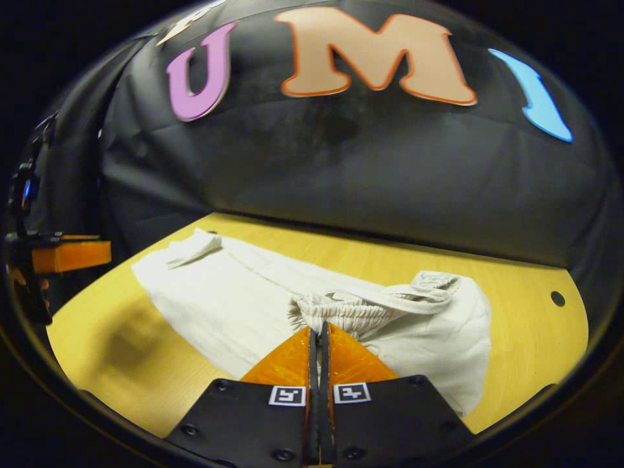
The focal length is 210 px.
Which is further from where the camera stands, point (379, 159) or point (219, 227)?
point (219, 227)

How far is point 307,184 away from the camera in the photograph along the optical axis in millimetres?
482

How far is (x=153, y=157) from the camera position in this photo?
0.552 meters

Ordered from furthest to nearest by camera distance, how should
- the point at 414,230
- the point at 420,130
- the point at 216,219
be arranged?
the point at 216,219
the point at 414,230
the point at 420,130

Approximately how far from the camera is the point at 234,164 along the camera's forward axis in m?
0.511

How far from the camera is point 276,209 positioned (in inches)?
21.85

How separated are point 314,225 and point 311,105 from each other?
1.117ft

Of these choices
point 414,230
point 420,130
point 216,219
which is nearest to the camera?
point 420,130

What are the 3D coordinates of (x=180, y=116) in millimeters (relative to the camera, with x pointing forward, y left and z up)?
(449, 414, 421)

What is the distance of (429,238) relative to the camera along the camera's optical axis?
43.9 cm

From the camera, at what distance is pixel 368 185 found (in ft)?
1.405

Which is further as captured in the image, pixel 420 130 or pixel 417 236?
pixel 417 236

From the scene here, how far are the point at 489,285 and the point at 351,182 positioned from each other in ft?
1.256

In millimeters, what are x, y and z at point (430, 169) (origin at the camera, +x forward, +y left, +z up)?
(354, -239, 149)

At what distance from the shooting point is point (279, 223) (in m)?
0.572

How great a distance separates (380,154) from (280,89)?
0.925 ft

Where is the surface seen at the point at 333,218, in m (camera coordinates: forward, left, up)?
(0.510, -0.052, 0.043)

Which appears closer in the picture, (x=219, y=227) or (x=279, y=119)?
(x=279, y=119)

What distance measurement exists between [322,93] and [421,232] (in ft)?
1.367

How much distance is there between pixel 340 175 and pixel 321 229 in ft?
0.547

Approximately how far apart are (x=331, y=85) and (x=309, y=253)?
405 mm

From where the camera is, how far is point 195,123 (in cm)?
46.2

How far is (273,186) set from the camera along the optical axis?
1.689 feet
